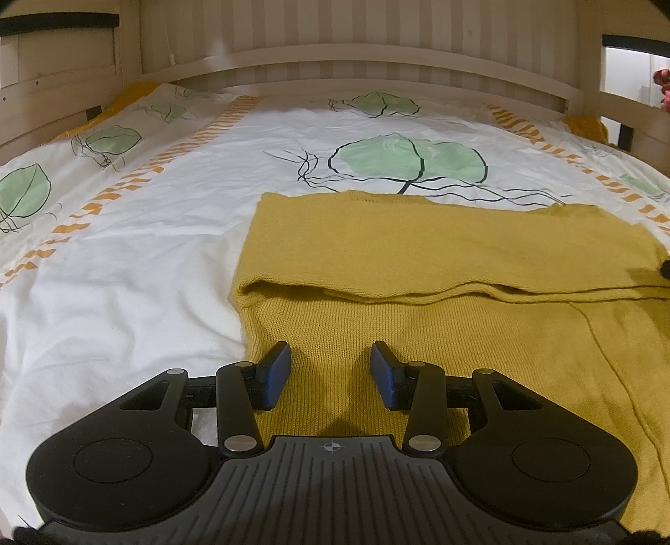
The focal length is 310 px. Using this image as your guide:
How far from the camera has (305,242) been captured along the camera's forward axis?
0.642ft

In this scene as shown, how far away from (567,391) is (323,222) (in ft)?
0.613

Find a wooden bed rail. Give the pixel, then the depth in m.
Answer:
(335, 53), 0.879 m

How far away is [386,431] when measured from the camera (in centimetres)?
10.7

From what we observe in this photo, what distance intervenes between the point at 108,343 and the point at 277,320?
0.318ft

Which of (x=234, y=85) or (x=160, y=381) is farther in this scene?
(x=234, y=85)

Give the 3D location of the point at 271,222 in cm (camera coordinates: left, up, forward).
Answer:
(4.4, 4.2, 22.3)

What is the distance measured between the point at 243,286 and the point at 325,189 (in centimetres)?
18.4

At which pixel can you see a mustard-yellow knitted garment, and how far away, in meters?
[419,260], 0.185 meters

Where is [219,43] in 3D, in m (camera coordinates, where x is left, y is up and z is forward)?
(0.422, 0.890, 0.864)

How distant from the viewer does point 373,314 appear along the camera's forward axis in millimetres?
155

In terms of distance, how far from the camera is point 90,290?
0.169 m

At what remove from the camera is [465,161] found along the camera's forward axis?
0.395m

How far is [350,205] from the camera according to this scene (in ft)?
0.798

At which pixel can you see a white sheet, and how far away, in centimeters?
(146,252), 21.2 centimeters

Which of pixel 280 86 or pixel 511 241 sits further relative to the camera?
pixel 280 86

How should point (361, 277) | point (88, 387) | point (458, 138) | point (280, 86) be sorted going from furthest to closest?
point (280, 86) → point (458, 138) → point (361, 277) → point (88, 387)

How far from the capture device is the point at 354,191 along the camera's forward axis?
0.954 feet

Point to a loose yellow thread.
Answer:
(617, 372)

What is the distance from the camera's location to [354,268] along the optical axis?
17.6 centimetres

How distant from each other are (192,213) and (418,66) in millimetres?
1062
